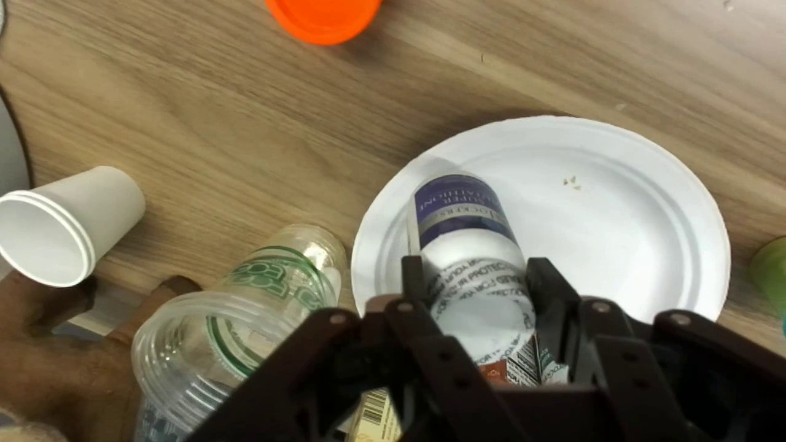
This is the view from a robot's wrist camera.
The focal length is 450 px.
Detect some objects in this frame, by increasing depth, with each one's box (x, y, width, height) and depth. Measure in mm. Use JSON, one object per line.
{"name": "clear plastic cup", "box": [132, 225, 216, 216], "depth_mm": 241}
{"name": "brown wooden hand", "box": [0, 272, 200, 170], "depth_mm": 257}
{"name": "white plate", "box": [352, 116, 378, 206], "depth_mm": 261}
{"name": "white paper cup", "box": [0, 166, 145, 121], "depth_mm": 285}

